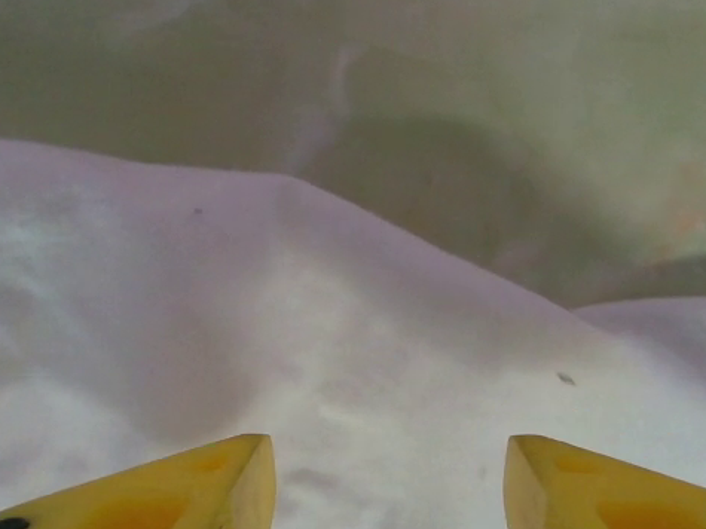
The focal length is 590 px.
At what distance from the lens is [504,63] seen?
0.125 metres

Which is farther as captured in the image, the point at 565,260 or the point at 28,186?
the point at 565,260

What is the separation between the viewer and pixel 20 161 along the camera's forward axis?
104 millimetres

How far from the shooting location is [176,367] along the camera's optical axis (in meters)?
0.116

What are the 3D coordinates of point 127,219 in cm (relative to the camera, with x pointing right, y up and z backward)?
(-4.1, 0.8, -10.8)

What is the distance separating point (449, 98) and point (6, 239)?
0.089 m

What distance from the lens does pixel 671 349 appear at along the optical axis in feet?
0.484

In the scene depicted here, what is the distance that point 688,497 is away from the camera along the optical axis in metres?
0.069

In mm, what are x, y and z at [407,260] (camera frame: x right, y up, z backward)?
(12, 1, -126)

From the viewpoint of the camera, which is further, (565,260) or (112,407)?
(565,260)

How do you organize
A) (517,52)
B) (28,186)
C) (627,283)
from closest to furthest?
(28,186) → (517,52) → (627,283)

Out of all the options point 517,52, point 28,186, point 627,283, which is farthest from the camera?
point 627,283

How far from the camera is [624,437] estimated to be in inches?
5.88

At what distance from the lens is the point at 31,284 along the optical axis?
0.106 metres

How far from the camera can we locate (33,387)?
11.2 cm

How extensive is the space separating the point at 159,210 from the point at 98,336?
2.6cm

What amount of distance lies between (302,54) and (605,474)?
9.0 centimetres

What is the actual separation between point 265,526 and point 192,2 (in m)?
0.092

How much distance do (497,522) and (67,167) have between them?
13.3 cm

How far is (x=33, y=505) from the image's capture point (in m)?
0.071

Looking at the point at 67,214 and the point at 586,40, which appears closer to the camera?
the point at 67,214

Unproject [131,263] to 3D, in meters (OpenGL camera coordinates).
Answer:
(-0.041, 0.000, -0.110)
